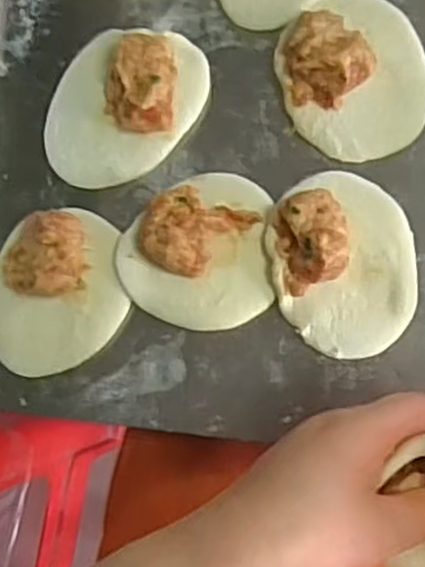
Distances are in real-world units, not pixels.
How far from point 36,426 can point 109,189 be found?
1.908 feet

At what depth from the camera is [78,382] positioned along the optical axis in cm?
43.5

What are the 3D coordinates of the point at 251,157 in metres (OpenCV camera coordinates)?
(0.023, -0.073, 0.436)

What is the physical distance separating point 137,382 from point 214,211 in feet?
0.351

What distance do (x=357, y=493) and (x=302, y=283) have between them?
5.40 inches

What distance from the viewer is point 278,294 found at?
0.412 metres

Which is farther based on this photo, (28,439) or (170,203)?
(28,439)

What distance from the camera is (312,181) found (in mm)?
420

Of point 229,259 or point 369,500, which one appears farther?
point 229,259

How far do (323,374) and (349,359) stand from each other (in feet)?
0.055

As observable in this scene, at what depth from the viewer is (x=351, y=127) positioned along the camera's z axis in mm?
422

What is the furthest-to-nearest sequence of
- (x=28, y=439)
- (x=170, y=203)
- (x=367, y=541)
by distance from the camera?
(x=28, y=439) > (x=170, y=203) > (x=367, y=541)

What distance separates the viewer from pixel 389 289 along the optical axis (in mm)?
404

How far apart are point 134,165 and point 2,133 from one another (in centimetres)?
9.0

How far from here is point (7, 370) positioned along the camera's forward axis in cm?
43.9

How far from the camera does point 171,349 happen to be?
426 millimetres

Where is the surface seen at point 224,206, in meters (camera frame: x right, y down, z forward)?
(0.007, -0.043, 0.421)

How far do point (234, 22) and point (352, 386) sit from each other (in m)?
0.222

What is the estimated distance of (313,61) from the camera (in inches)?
16.12

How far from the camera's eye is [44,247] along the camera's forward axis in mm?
414

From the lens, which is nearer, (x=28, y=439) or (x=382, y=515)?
(x=382, y=515)

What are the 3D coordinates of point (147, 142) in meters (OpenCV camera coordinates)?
(-0.038, -0.081, 0.437)

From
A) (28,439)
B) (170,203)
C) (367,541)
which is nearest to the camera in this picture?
(367,541)
